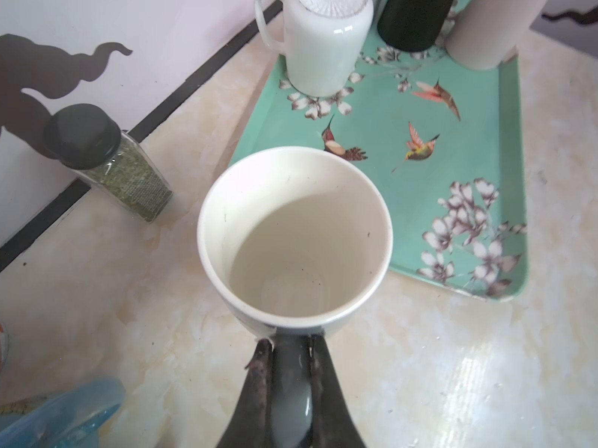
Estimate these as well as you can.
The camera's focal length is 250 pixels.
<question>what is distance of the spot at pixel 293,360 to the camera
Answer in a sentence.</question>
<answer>In camera coordinates, the spot at pixel 293,360 has a depth of 3.3 inches.</answer>
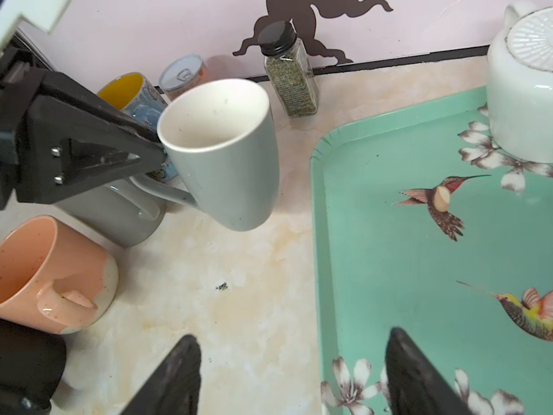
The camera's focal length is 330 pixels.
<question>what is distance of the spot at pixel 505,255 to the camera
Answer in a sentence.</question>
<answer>In camera coordinates, the spot at pixel 505,255 has a depth of 9.6 inches.</answer>
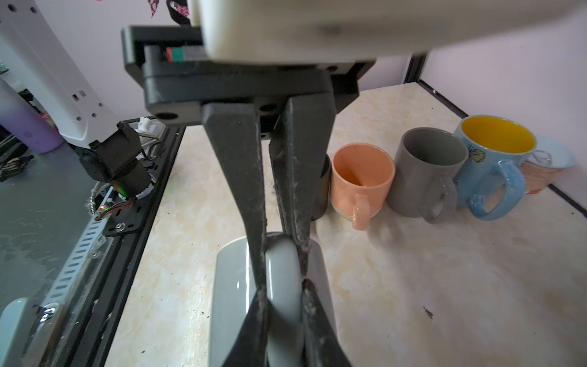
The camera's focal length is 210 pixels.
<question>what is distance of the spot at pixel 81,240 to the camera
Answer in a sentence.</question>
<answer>In camera coordinates, the spot at pixel 81,240 has a depth of 14.9 inches.</answer>
